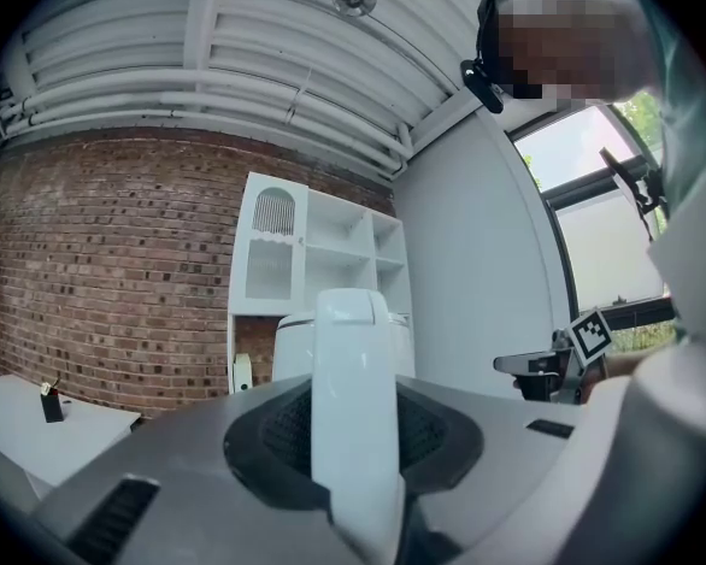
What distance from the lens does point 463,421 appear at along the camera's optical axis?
0.049 m

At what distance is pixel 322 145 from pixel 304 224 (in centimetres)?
91.7

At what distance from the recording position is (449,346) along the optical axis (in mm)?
1196

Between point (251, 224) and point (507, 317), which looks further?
point (507, 317)

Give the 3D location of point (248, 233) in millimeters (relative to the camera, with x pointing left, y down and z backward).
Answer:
(437, -208, -685)

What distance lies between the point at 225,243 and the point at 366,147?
126.9 cm

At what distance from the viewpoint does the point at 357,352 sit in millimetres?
88

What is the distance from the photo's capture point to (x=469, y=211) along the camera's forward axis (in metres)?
1.151

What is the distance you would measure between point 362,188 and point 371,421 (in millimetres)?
1805

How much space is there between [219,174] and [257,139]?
48.0 cm

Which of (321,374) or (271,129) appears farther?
(271,129)

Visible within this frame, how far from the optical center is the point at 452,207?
126.6cm

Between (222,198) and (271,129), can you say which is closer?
(222,198)

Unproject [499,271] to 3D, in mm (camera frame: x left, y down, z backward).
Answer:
(-922, -66, -973)

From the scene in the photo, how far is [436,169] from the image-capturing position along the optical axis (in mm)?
1380

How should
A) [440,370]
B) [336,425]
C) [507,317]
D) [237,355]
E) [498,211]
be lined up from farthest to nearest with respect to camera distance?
[440,370]
[498,211]
[507,317]
[237,355]
[336,425]

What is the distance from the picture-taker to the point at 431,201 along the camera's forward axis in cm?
142.5

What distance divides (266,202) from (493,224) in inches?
53.46

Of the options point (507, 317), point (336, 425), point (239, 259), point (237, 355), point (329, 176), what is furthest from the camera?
point (329, 176)

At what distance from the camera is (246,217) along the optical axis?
27.13 inches

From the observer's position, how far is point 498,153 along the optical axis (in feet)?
3.074

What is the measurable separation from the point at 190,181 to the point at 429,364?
212.7cm

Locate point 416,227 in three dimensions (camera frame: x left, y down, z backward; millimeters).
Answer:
(-569, -497, -1549)
